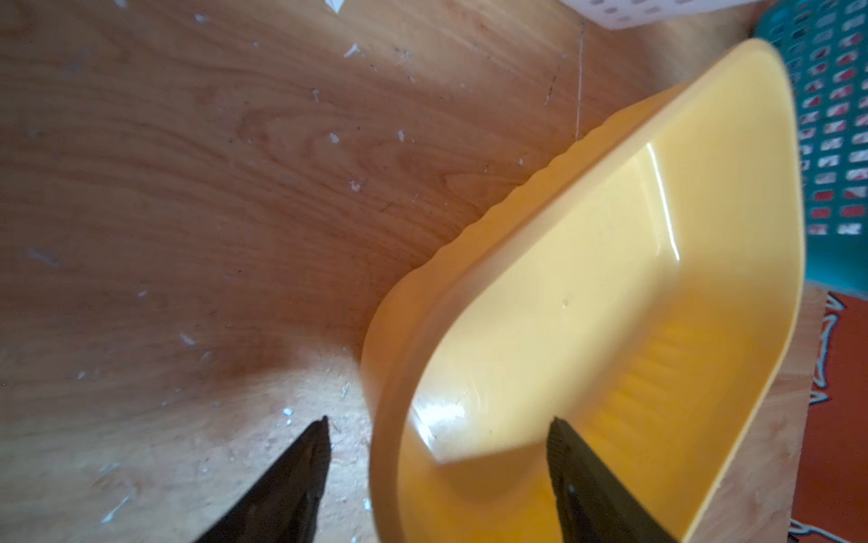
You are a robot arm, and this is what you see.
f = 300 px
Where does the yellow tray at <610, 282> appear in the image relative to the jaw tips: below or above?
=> above
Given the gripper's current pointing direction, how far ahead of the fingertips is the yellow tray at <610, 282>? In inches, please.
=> 4.1 in
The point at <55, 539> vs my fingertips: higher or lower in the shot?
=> lower
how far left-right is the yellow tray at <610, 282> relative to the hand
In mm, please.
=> 109 mm to the right
